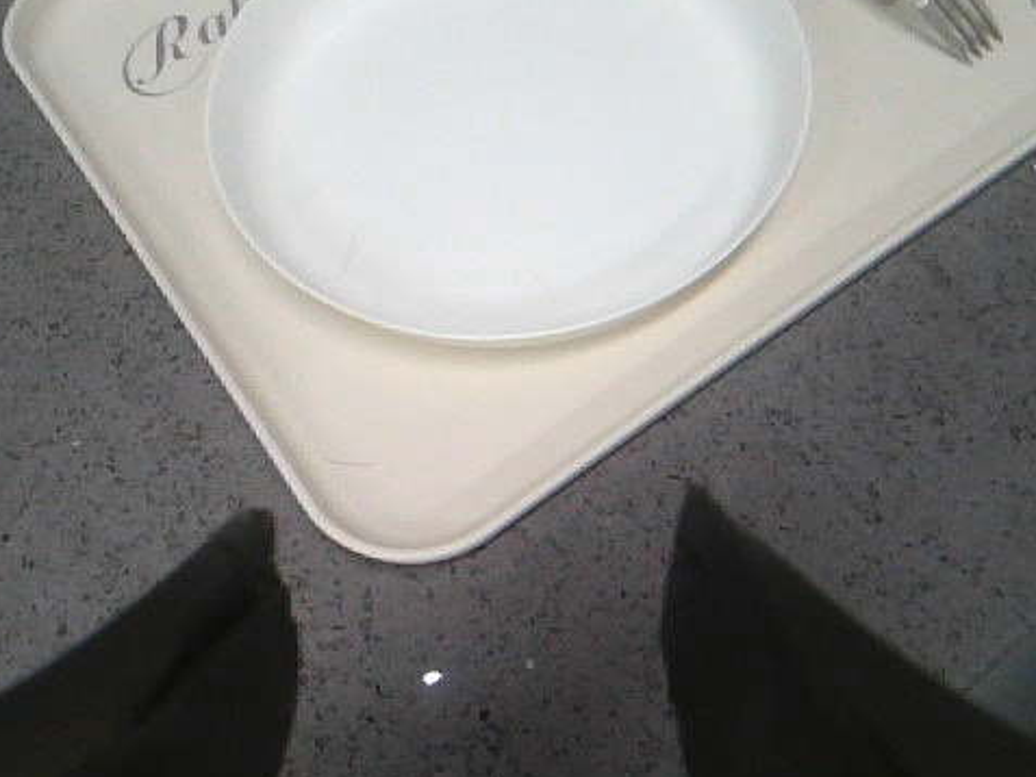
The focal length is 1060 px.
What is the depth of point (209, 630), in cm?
9.2
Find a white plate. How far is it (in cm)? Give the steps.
Position in the image: (509, 107)
Opposite edges: (209, 108), (806, 108)
Span in pixels = 806 - 209 = 597 px
Real span ≈ 18.1 cm
Distance from the camera = focal length * real span / span in pixels = 1060 * 18.1 / 597 = 32.1 cm
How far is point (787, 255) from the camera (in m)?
0.31
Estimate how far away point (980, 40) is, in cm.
33.7
